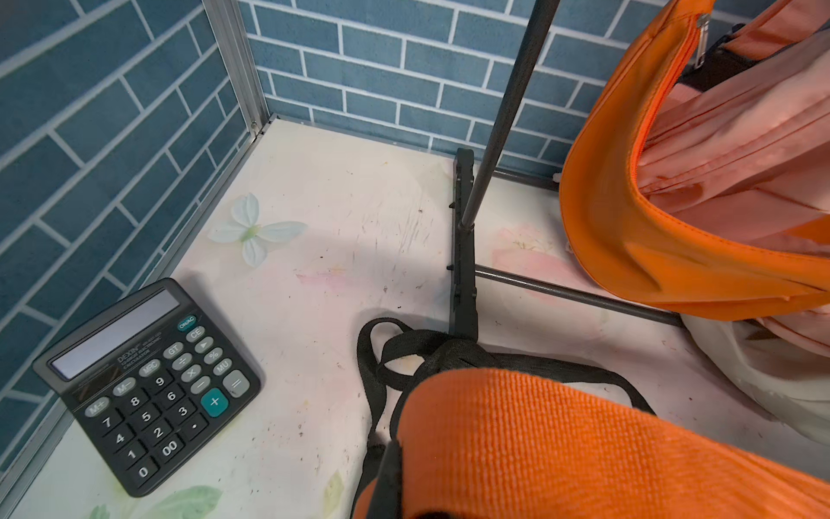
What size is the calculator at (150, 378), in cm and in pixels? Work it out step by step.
Real size ≈ 14.7 cm
Endpoints: (100, 313), (202, 446)
Size in pixels = sqrt((202 - 100)^2 + (446 - 313)^2) = 168 px
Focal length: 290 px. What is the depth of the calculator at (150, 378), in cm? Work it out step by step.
Depth = focal length * real size / size in pixels = 290 * 14.7 / 168 = 25.4 cm
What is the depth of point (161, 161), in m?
0.370
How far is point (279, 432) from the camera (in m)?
0.267
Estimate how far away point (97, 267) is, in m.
0.323
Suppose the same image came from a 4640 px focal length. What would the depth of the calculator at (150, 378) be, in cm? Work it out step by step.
Depth = focal length * real size / size in pixels = 4640 * 14.7 / 168 = 406.0 cm
